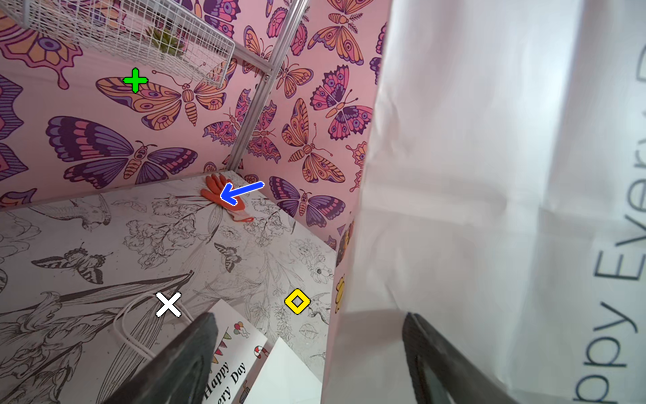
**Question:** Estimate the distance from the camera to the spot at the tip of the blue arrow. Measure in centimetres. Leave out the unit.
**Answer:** 73.4

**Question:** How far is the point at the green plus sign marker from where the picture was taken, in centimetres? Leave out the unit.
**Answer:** 48.0

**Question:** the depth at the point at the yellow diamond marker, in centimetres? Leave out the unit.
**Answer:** 55.7

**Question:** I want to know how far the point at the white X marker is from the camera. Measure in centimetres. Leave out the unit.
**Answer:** 40.0

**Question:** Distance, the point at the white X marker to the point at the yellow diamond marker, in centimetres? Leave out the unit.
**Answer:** 27.6

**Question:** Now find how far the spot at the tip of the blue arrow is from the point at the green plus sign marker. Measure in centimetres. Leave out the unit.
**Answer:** 35.2

